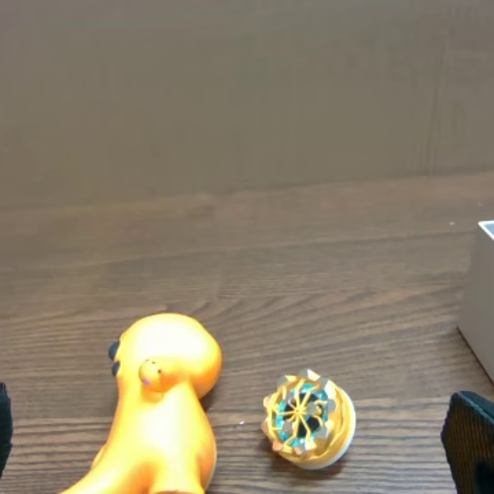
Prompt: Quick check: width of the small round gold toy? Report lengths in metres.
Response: ~0.050 metres

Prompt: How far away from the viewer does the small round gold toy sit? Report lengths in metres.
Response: ~0.246 metres

